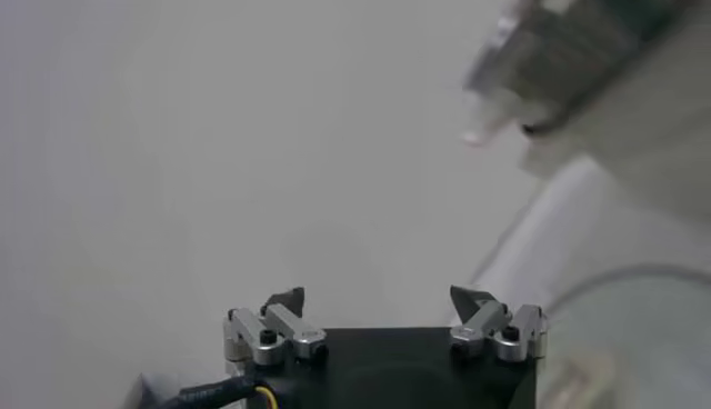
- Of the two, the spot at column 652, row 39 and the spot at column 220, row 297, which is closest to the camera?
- The spot at column 652, row 39, by the look of it.
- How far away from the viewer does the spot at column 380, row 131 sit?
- Depth: 639 millimetres.
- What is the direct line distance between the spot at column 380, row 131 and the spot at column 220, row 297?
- Just about 443 millimetres.
